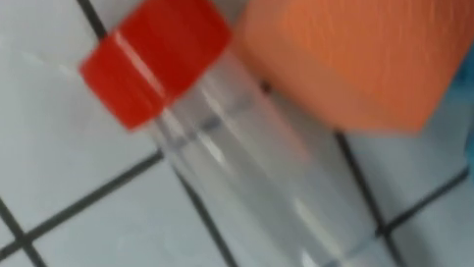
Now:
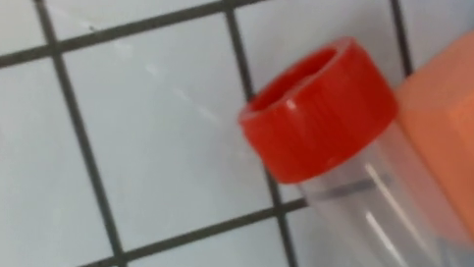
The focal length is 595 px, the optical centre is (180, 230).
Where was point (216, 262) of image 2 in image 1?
[120, 219]
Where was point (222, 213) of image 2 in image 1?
[112, 170]
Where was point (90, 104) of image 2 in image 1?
out of view
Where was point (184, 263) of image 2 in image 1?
[88, 228]
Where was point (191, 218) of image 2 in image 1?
[83, 182]
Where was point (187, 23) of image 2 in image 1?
out of view
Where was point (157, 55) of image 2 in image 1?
out of view
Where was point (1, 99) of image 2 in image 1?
out of view
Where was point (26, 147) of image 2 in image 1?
out of view
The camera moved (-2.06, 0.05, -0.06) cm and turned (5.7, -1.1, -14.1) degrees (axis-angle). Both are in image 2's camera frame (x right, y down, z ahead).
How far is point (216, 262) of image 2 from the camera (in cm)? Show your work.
Match in image 1: (120, 219)
Lens distortion: small
With the camera's turn undone = (120, 219) rotated by (-5.7, 1.1, 14.1) degrees = (129, 265)
Parallax in x = 129 − 216 = -87 px
Pixels from centre = 129 − 180 = -51 px
Depth = (focal length × move right − pixels from centre × move ahead) / parallax = (595 × (-2.06) − (-51) × (-0.06)) / (-87) = (-1225.7 − 3.06) / (-87) = -1228.76 / (-87) = 14.1 cm
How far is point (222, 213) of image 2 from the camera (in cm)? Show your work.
Match in image 1: (112, 170)
Lens distortion: small
With the camera's turn undone = (112, 170) rotated by (-5.7, 1.1, 14.1) degrees = (133, 216)
Parallax in x = 133 − 222 = -89 px
Pixels from centre = 133 − 180 = -47 px
Depth = (focal length × move right − pixels from centre × move ahead) / parallax = (595 × (-2.06) − (-47) × (-0.06)) / (-89) = (-1225.7 − 2.82) / (-89) = -1228.52 / (-89) = 13.8 cm
